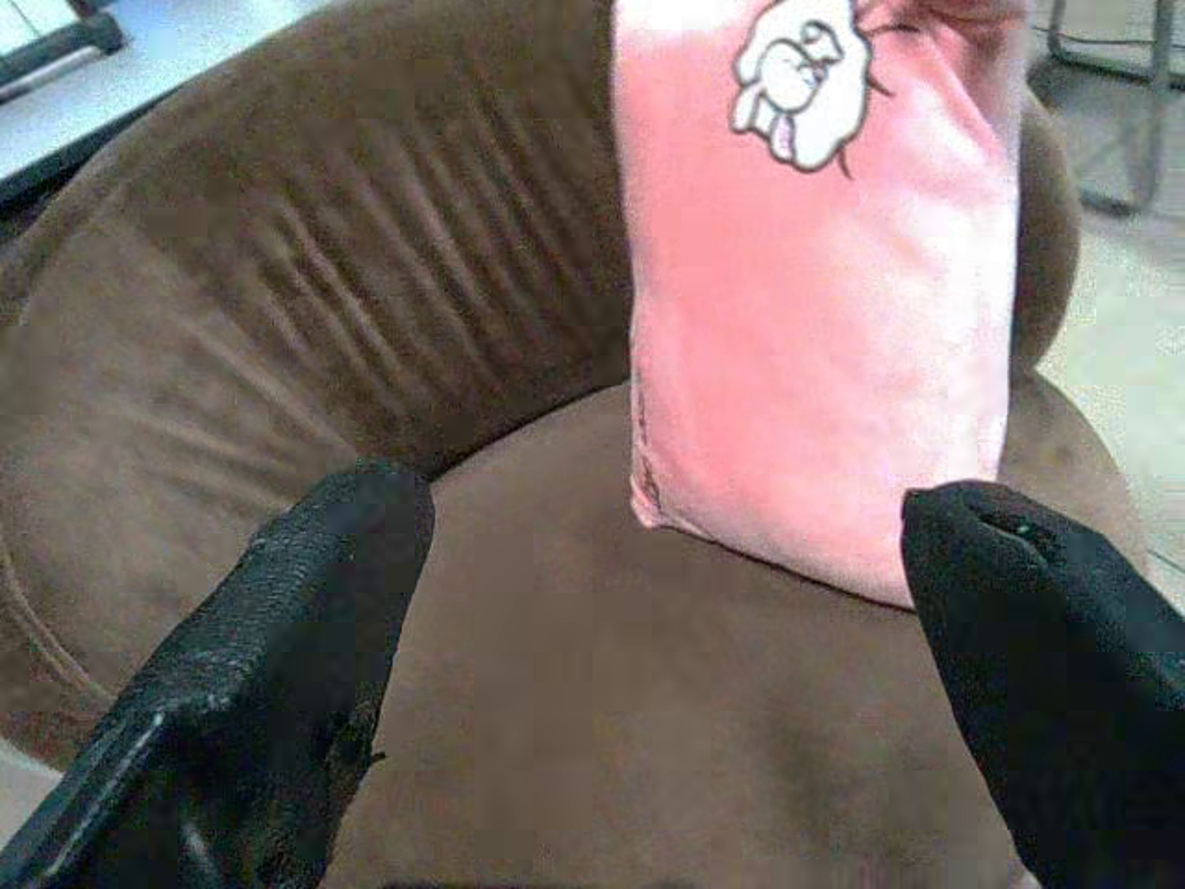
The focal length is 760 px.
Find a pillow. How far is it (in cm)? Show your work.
Location: (817, 295)
Edges: (634, 303), (1011, 303)
Size in the image = 1011 - 634 = 377 px
True size ≈ 20.8 cm
Distance = focal length × true size / size in the image = 760 × 20.8 / 377 = 41.9 cm
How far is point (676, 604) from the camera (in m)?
0.522
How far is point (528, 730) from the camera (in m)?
0.492
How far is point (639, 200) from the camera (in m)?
0.439
